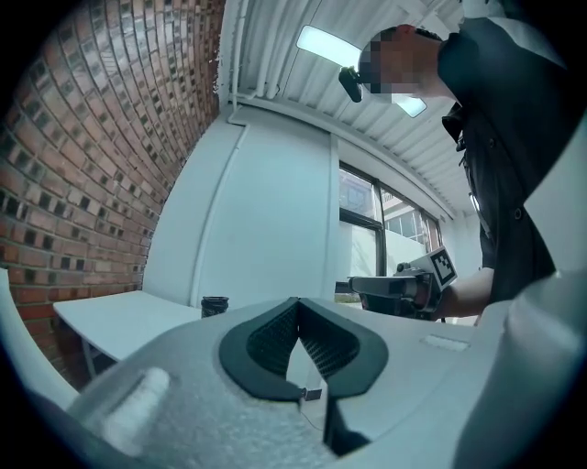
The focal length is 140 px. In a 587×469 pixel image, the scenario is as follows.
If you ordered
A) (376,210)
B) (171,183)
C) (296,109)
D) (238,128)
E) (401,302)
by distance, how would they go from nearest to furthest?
(401,302)
(171,183)
(238,128)
(296,109)
(376,210)

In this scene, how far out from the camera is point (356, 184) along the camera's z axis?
1873mm

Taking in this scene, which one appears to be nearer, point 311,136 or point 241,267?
point 241,267

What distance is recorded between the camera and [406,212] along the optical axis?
2.197m

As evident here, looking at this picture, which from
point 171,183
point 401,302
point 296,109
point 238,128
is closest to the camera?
point 401,302

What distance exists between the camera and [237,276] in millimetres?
832

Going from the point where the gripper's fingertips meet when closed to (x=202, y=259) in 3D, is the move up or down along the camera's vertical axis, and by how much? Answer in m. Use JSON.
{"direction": "down", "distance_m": 0.129}

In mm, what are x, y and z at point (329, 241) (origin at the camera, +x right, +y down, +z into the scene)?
(277, 82, 1091)

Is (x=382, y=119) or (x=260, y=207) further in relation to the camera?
(x=382, y=119)

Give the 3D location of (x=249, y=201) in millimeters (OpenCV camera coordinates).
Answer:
(-339, -221, 977)

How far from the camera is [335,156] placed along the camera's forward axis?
4.544 ft

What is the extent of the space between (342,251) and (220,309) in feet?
4.510

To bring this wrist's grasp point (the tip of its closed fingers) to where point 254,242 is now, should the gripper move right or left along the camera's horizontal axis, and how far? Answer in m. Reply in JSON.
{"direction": "left", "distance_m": 0.285}

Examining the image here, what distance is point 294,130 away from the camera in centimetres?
132.0

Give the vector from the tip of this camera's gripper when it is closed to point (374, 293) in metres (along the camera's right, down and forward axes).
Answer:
(0.114, 0.043, 0.075)

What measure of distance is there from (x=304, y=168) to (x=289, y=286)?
40.13 inches

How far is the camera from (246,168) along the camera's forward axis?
3.390 feet

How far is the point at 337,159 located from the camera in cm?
138.0

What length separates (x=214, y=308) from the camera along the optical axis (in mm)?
361

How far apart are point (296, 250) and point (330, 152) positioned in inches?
44.91

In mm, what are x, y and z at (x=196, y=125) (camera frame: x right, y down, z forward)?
(-798, -863, 817)

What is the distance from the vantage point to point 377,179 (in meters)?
1.996

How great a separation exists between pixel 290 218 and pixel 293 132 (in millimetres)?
1004

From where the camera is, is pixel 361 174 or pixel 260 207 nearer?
pixel 260 207

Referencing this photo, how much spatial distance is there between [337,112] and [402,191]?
1.814 metres

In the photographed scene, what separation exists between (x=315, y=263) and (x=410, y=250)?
6.769ft

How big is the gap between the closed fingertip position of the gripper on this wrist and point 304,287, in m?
0.912
